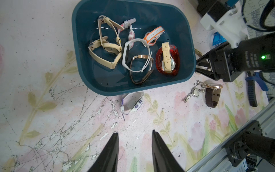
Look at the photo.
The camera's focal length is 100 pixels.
- gripper has to go left to reach the brown-strap watch at (212, 95)?
- No.
- Work out how far the gripper fingertips are from the chained pocket watch at (195, 92).
- Roughly 269 mm.
- How far forward of the tool tip is the brown-strap watch at (212, 95), along the tool axis?
- Roughly 180 mm.
